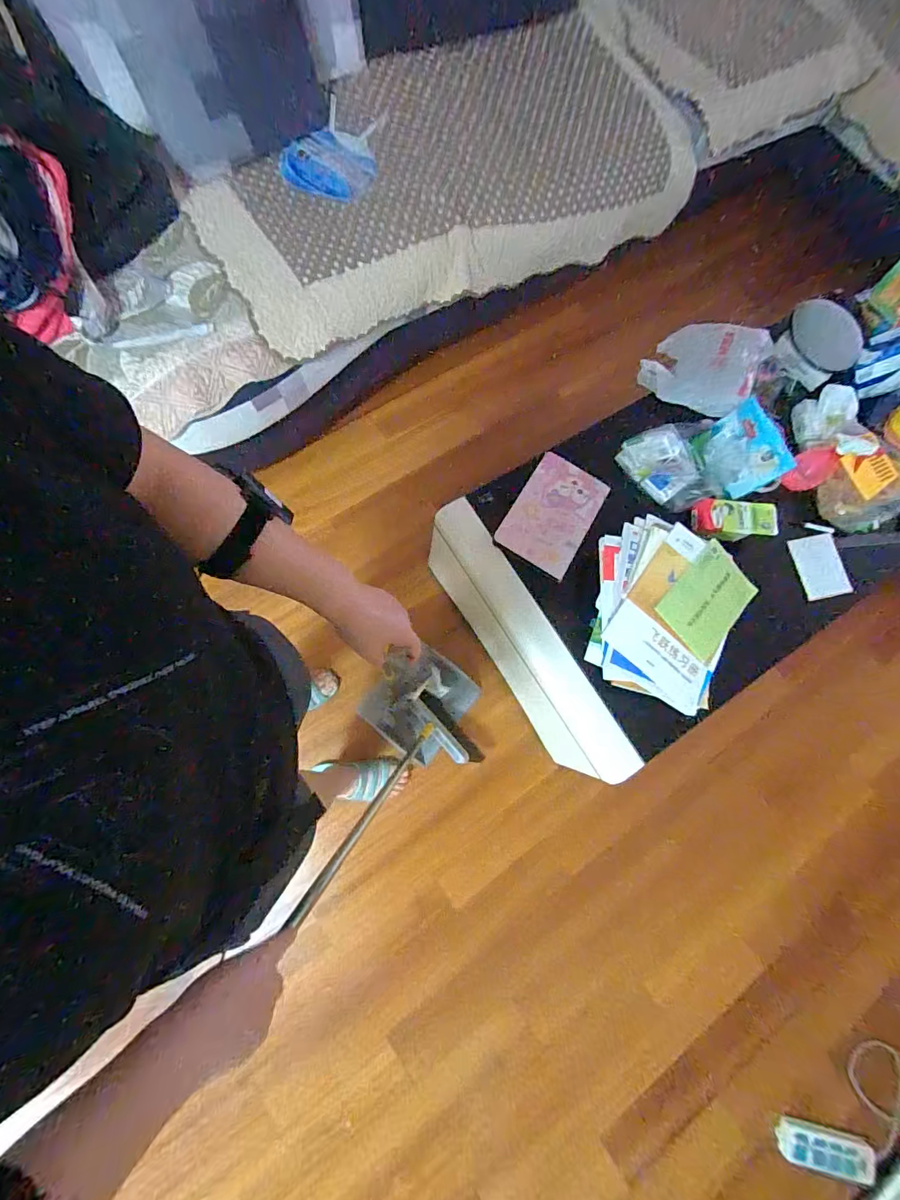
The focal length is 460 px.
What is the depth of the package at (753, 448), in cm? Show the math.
Endpoints: (707, 486), (781, 430)
Physical span ≈ 20.5 cm
Span in pixels = √((781 - 707)² + (486 - 430)²) = 93 px
Depth = focal length · physical span / span in pixels = 460 · 20.5 / 93 = 101.4 cm
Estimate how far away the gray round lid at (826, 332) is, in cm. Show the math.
Endpoints: (827, 298), (827, 374)
Physical span ≈ 18.4 cm
Span in pixels = 374 - 298 = 76 px
Depth = focal length · physical span / span in pixels = 460 · 18.4 / 76 = 111.4 cm
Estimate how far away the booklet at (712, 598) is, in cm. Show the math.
Endpoints: (737, 566), (680, 643)
Physical span ≈ 18.7 cm
Span in pixels = √((737 - 680)² + (643 - 566)²) = 96 px
Depth = focal length · physical span / span in pixels = 460 · 18.7 / 96 = 89.6 cm
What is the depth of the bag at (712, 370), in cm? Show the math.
Endpoints: (641, 361), (766, 360)
Physical span ≈ 30.7 cm
Span in pixels = √((766 - 641)² + (361 - 360)²) = 125 px
Depth = focal length · physical span / span in pixels = 460 · 30.7 / 125 = 113.0 cm
